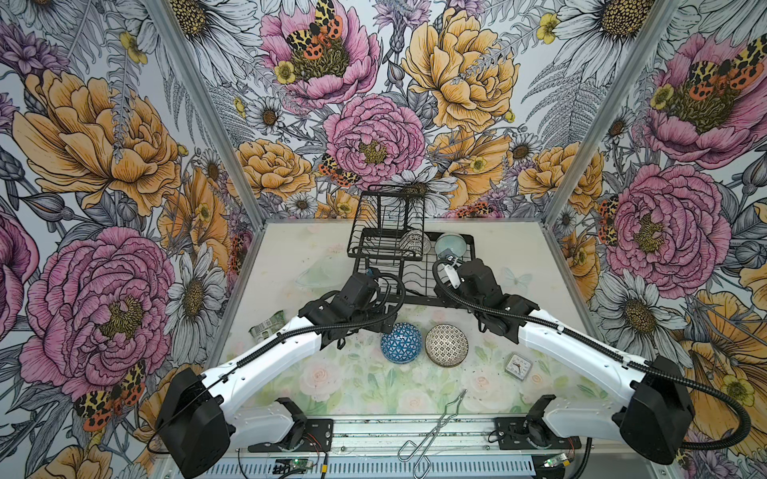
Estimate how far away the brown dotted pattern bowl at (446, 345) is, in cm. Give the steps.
Endpoints: (424, 345), (469, 345)
Physical size ≈ 12.2 cm
Apparent size = 469 - 424 = 45 px
Focal length ≈ 300 px
Depth = focal length · physical size / apparent size = 300 · 12.2 / 45 = 81.3 cm
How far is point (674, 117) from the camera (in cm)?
72.5
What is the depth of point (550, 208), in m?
1.220
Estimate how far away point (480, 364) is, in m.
0.873
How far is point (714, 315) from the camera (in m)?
0.638
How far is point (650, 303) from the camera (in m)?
0.795
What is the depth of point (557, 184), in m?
1.149
